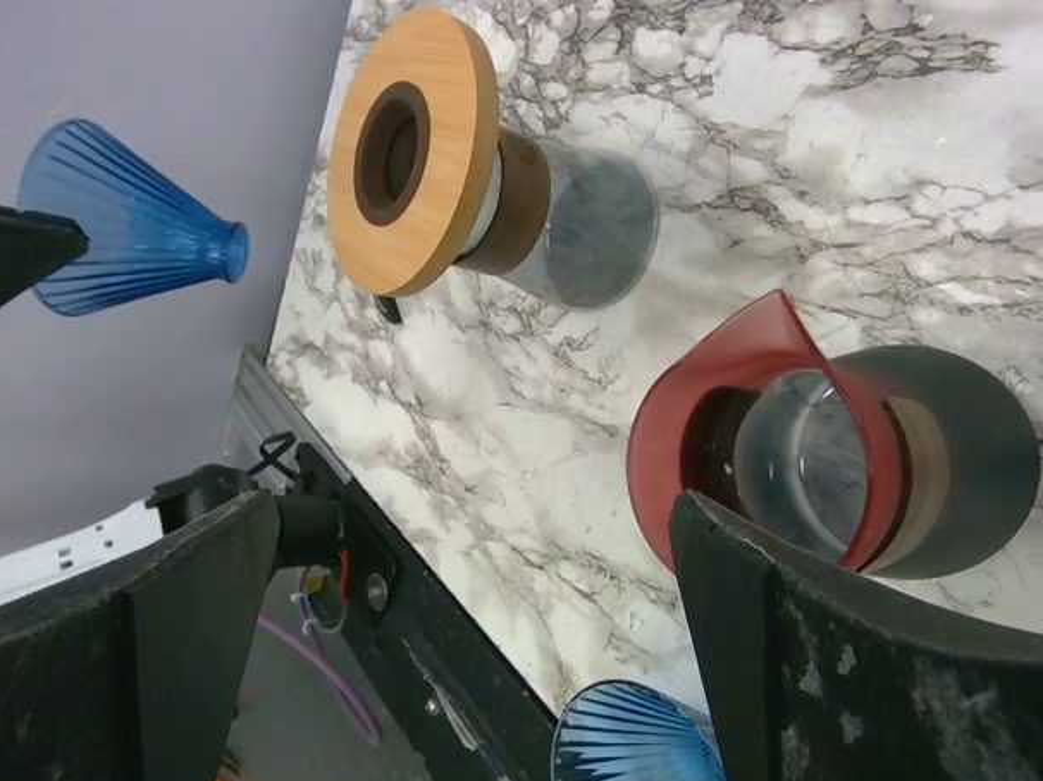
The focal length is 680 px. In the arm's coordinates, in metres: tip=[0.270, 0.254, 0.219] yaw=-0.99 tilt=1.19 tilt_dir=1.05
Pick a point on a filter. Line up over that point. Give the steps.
Filter: at (157, 241)
Where the gripper would land: (848, 493)
Gap right in the image: about -0.215 m
Gap up in the image: about 0.121 m
Image right, in the arm's axes = (cos(yaw), sin(yaw)) = (cos(-0.99), sin(-0.99)) = (0.549, -0.836)
Image up, in the arm's axes = (-sin(yaw), cos(yaw)) = (0.836, 0.549)
Move = gap right * image right + gap up * image up = -0.215 * (0.549, -0.836) + 0.121 * (0.836, 0.549) = (-0.017, 0.246) m
Target = tip + move = (0.270, 0.254) + (-0.017, 0.246) = (0.253, 0.500) m
Distance to move = sqrt((-0.017)^2 + 0.246^2) = 0.247 m
Already lined up (within 0.02 m)? 0.247 >= 0.02, so no
